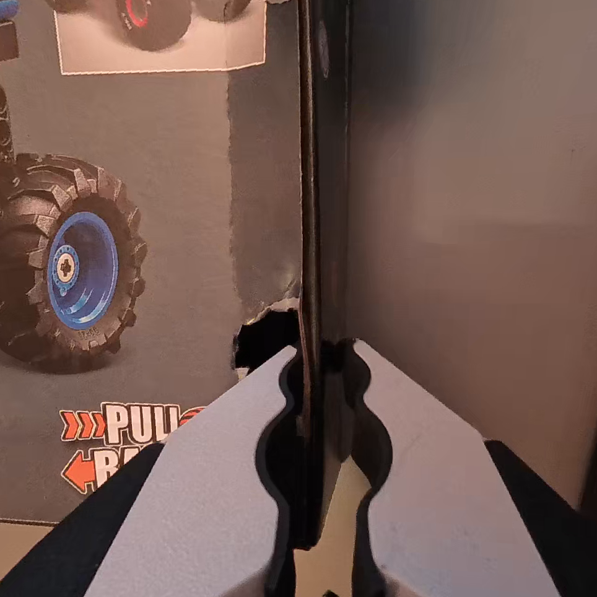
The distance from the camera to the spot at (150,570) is 6.5 cm.
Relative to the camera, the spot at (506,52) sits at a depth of 17.7 cm.
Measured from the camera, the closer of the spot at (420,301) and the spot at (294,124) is the spot at (294,124).
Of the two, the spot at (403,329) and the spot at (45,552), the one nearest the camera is the spot at (45,552).
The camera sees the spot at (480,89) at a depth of 17.9 cm.
